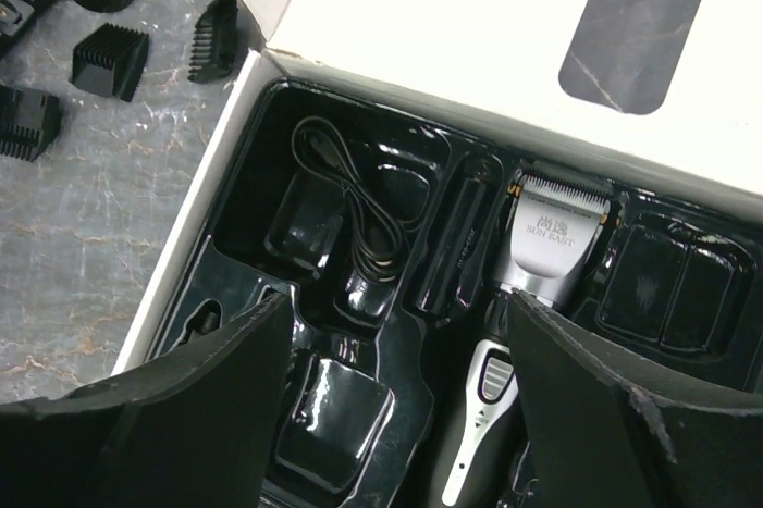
**Question:** Is the black comb attachment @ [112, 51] narrow enough for gripper fingers that max out at 100 millimetres? (Y/N)
**Answer:** Y.

**Question:** To end up at the white box @ [448, 51], should the black comb attachment be nudged left or right?
**Answer:** Right.

**Question:** Depth from the camera, the white box @ [448, 51] as reference: is the black comb attachment farther or closer?
**Answer:** Farther.

